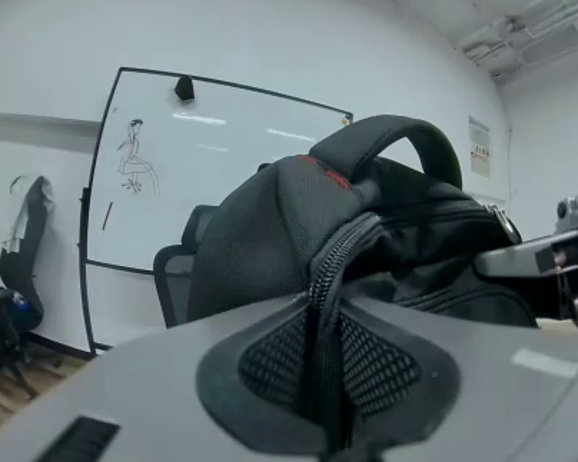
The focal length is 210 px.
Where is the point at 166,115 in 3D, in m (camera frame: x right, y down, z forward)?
(-0.551, -0.480, 0.800)

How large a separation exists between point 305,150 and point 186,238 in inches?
25.17

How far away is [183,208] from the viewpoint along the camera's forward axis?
0.883 metres

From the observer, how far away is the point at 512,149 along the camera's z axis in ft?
5.354

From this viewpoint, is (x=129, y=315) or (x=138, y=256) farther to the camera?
(x=129, y=315)

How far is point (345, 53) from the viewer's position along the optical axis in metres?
1.032

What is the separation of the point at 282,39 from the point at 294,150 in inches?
27.39

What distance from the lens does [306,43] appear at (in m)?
0.959

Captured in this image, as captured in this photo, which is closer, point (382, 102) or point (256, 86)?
point (256, 86)

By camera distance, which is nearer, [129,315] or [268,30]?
[268,30]

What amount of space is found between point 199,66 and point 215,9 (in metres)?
0.431

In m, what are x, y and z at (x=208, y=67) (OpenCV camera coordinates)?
(-0.418, -0.768, 0.839)

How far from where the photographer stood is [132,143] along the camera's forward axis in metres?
0.788

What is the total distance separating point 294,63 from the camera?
0.955 m

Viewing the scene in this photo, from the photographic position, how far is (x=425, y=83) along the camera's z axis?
1242mm

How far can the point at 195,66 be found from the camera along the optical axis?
2.697 ft

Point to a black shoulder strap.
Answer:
[325, 311]

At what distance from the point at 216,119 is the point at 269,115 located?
242 mm
